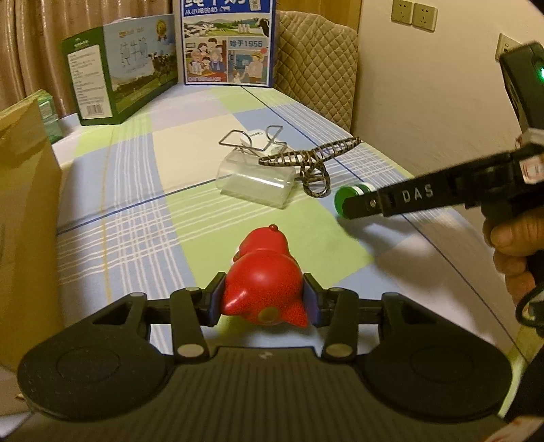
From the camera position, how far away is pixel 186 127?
15.25 inches

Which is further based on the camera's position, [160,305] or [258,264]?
[258,264]

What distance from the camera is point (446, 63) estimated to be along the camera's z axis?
1.656 ft

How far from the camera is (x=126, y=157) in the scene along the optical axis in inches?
12.66

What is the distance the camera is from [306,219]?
0.249 meters

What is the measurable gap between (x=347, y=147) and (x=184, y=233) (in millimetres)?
182

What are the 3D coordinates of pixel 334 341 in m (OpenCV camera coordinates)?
(0.019, 0.035, 0.064)

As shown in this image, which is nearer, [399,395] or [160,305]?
[399,395]

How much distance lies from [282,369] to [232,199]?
0.224 meters

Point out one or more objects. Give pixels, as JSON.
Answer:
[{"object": "green jar", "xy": [340, 199]}]

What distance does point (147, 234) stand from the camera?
22.6 centimetres

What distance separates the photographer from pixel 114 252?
0.208m

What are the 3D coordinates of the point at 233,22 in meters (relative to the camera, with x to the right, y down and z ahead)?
(-0.073, -0.429, 0.439)

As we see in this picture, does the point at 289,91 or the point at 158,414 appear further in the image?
the point at 289,91

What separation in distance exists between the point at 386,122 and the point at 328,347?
933 millimetres

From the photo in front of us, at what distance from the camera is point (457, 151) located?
23.61 inches

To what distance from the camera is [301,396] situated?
45mm

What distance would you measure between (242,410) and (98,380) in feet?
0.115
